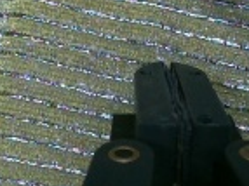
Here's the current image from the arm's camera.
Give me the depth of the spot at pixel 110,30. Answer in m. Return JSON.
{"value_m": 0.127}
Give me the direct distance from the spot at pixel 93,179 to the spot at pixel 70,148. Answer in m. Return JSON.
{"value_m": 0.049}
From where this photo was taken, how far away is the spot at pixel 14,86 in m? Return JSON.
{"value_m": 0.119}
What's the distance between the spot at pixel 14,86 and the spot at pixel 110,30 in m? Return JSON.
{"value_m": 0.036}
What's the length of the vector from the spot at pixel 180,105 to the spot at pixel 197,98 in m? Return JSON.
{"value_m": 0.005}
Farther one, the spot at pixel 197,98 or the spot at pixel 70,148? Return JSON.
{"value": "spot at pixel 70,148"}
